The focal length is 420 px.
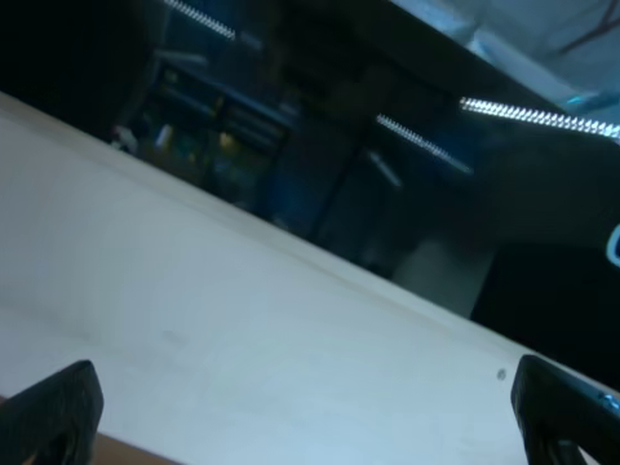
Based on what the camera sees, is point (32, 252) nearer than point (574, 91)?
Yes

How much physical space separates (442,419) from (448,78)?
1.564ft

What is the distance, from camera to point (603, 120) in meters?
0.588

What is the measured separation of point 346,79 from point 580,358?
1.813ft

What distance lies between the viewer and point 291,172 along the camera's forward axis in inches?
21.22

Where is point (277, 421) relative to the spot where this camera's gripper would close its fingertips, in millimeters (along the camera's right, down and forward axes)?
(-42, 211, 446)

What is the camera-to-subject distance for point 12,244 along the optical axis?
479 millimetres

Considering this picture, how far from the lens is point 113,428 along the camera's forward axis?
498 mm

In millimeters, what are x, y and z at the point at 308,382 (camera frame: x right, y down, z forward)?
(-3, 198, 552)

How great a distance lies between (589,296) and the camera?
639mm

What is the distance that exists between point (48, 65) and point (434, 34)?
47.5cm

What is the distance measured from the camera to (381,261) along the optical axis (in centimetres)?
57.2

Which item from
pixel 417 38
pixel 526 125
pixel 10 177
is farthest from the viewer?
pixel 526 125

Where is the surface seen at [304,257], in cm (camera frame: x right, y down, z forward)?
(-0.8, 3.3, 55.1)

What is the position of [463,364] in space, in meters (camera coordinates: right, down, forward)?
(0.223, 0.193, 0.608)

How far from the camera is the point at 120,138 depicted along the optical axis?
498mm

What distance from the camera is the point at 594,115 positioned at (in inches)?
23.05

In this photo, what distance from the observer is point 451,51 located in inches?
21.93

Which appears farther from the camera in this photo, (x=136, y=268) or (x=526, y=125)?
(x=526, y=125)

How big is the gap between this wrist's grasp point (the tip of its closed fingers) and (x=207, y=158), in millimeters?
459

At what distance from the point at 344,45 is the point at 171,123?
9.37 inches

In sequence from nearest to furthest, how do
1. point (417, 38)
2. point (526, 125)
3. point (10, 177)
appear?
point (10, 177), point (417, 38), point (526, 125)

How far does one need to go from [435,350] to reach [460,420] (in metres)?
0.112

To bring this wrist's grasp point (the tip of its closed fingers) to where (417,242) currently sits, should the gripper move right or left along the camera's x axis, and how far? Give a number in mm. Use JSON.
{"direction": "right", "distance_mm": 150}

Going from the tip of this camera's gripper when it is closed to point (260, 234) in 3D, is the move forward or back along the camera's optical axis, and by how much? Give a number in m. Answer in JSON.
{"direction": "forward", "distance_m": 0.443}

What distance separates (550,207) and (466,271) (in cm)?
16.0

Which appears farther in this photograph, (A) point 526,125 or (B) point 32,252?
(A) point 526,125
